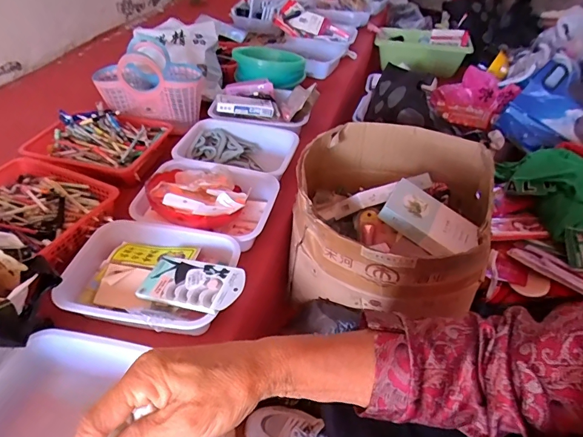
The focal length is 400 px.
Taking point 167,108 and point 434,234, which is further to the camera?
point 167,108

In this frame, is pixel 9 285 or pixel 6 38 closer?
pixel 9 285

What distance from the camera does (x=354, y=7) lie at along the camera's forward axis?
2023mm

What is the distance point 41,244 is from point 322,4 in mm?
1801

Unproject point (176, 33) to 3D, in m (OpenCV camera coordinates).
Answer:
(-0.361, -0.579, 1.236)

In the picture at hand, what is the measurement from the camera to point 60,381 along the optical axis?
0.629m

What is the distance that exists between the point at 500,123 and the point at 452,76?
990 mm

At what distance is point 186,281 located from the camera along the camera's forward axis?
0.688 metres

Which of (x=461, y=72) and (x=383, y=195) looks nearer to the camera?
(x=383, y=195)

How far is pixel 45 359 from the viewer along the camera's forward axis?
0.621 metres

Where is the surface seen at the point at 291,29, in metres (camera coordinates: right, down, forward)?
(0.001, -0.799, 1.667)

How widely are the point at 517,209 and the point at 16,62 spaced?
1796 millimetres

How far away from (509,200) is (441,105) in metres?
0.591

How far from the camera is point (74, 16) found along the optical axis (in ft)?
5.683

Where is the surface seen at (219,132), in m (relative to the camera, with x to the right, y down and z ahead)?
(-0.199, -0.240, 1.097)

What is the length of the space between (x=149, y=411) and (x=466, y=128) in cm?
142.3

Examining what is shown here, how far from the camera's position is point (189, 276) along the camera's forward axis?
2.276 feet

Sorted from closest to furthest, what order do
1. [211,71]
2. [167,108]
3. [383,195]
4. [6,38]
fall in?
[383,195], [167,108], [211,71], [6,38]

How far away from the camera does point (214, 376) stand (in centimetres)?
24.1

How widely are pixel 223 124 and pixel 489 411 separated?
96.4 centimetres

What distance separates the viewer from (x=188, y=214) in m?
0.766

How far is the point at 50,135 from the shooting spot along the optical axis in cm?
104.9

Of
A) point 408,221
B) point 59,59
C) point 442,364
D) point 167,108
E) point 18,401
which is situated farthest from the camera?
point 59,59
